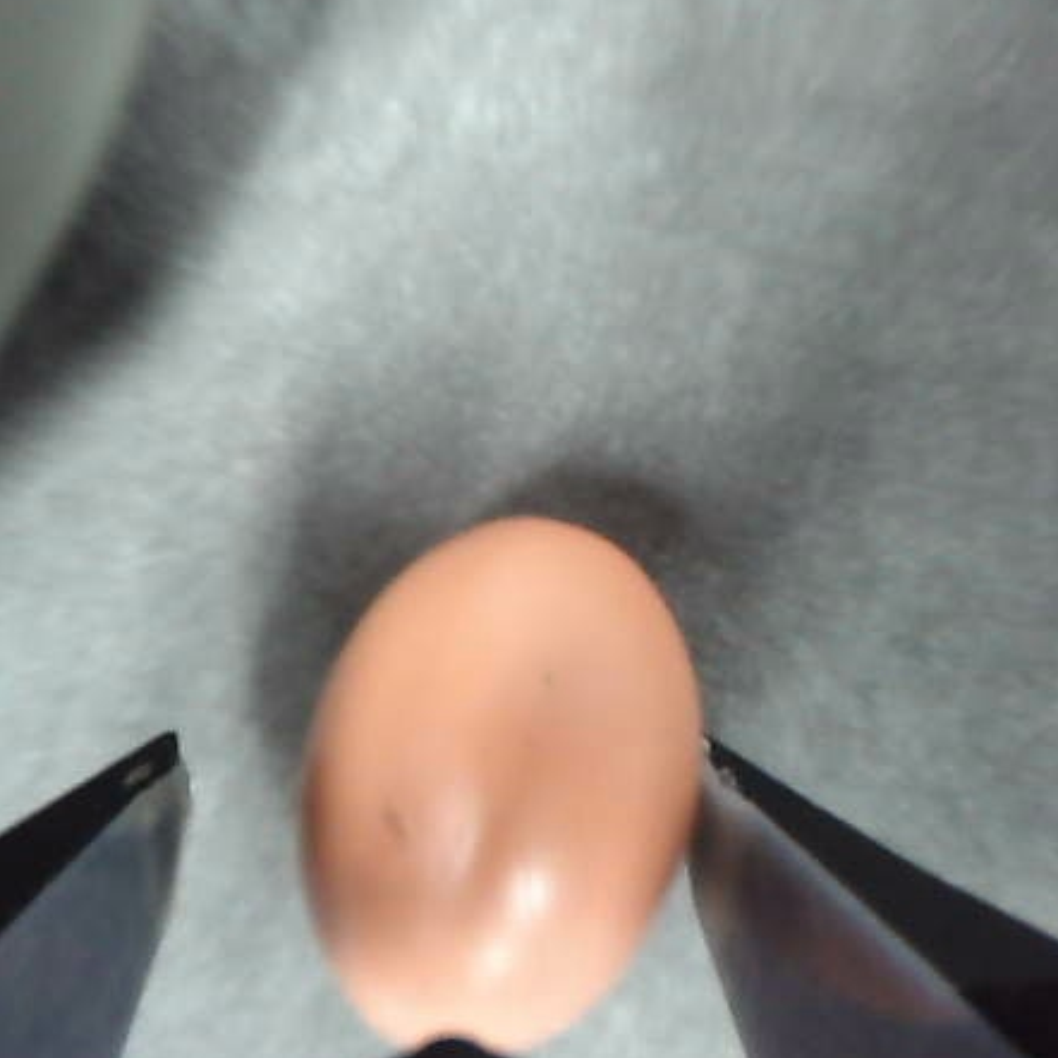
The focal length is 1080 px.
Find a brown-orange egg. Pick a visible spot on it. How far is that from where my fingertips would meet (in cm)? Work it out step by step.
Where the fingertips would meet: at (434, 760), depth ≈ 13.4 cm
Brown-orange egg: at (503, 759), depth ≈ 10.7 cm
Forward = object depth - fingertip depth = 10.7 - 13.4 = -2.7 cm
Right of the fingertips ≈ 0.7 cm
Down from the fingertips ≈ -0.5 cm
Straight-line distance = √(forward² + right² + down²) = √((-2.7)² + 0.7² + (-0.5)²) = 2.8 cm
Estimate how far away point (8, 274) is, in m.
0.119
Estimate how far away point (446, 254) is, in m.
0.144
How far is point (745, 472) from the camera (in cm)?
14.0
